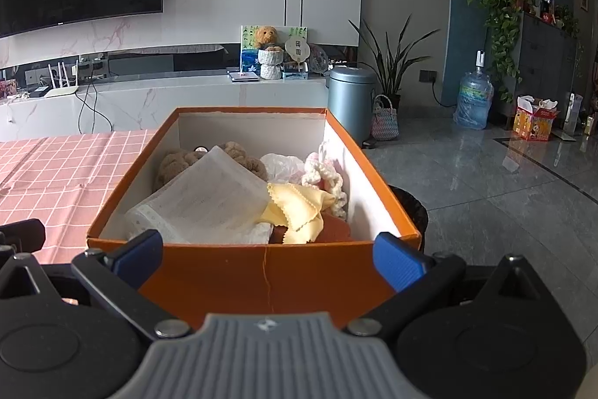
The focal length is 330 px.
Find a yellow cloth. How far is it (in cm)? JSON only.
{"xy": [297, 211], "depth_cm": 27.8}
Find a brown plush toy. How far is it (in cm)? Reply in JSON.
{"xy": [175, 166], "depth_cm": 31.6}
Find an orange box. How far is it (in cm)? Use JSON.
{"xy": [256, 273], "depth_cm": 18.4}
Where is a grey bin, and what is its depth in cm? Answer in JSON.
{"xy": [350, 97], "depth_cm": 157.0}
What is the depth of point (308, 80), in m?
1.76
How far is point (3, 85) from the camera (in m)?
1.56
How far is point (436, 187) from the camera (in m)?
1.31
